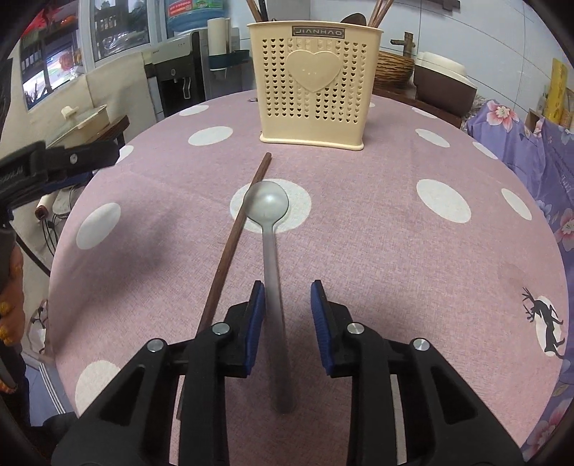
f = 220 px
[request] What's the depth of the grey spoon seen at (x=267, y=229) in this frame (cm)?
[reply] 16.2 cm.
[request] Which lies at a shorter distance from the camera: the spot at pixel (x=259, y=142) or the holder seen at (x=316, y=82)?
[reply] The holder seen at (x=316, y=82).
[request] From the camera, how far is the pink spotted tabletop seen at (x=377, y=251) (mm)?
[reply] 150 mm.
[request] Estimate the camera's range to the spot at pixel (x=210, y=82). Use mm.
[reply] 733 mm.
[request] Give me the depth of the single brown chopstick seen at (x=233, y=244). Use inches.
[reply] 6.0 in.
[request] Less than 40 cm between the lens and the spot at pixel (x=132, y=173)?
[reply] Yes.
